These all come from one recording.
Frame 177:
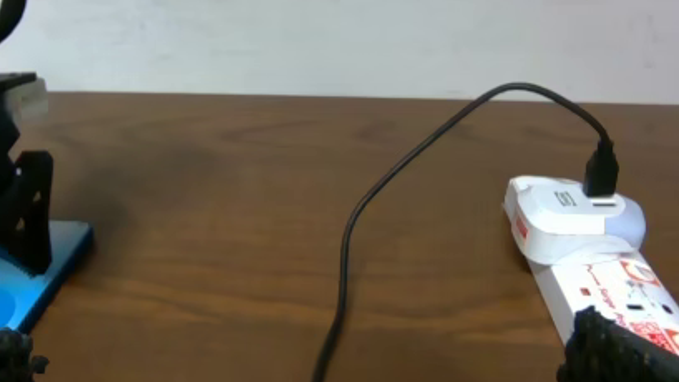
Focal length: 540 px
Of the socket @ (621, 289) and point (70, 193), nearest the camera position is the socket @ (621, 289).
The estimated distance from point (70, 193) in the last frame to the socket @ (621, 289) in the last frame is 40.6 centimeters.
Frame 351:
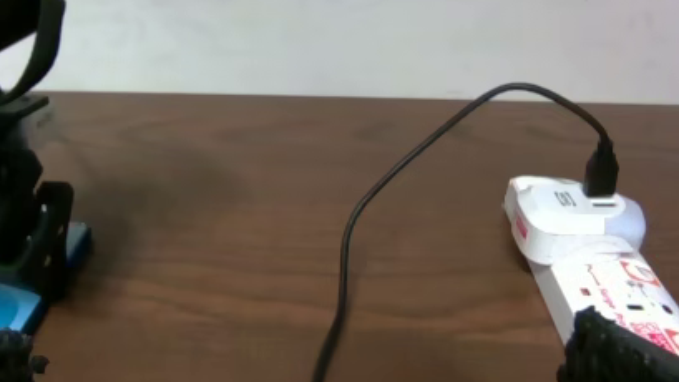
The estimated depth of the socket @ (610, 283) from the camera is 32.5 centimeters.
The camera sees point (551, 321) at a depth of 33.7 centimeters.
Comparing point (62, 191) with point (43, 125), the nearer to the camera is point (62, 191).
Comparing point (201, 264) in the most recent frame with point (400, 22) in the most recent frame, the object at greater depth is point (400, 22) in the most recent frame.
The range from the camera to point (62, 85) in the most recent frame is 62.5 centimeters.
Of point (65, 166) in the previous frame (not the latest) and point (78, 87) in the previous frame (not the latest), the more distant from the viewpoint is point (78, 87) in the previous frame (not the latest).
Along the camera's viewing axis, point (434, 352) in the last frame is 31.3 centimeters out.
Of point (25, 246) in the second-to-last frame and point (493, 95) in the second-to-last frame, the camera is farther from point (493, 95) in the second-to-last frame.
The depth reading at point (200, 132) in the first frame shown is 53.7 centimeters.
